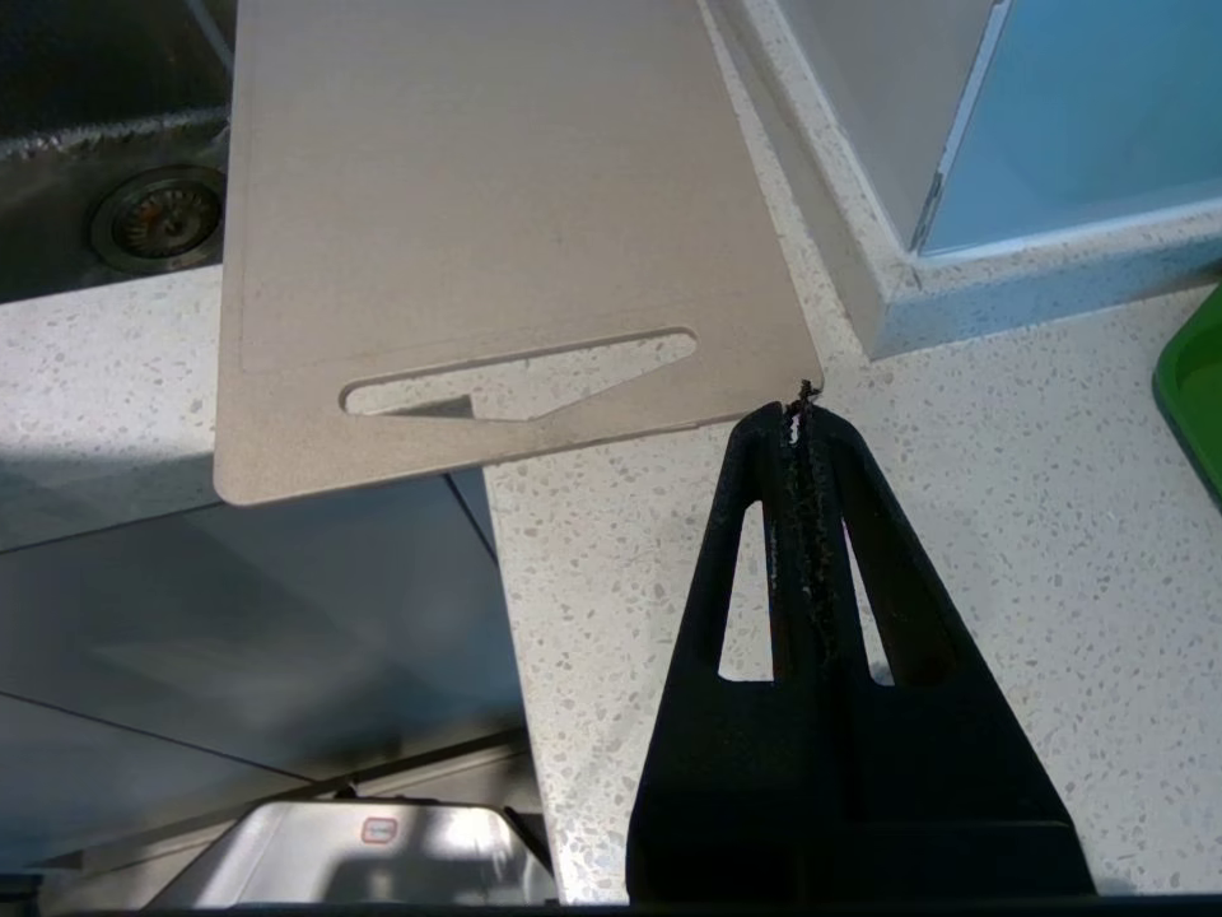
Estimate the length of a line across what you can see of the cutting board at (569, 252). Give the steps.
Actual size ≈ 25.7 cm
Opposite edges: (225, 252), (780, 252)
Size in the image = 780 - 225 = 555 px
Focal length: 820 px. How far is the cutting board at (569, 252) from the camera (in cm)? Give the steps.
Depth = focal length * actual size / size in the image = 820 * 25.7 / 555 = 38.0 cm
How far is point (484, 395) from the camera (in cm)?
35.1
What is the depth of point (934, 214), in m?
0.308
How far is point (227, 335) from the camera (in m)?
0.356
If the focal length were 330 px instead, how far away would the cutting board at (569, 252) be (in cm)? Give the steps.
Depth = focal length * actual size / size in the image = 330 * 25.7 / 555 = 15.3 cm
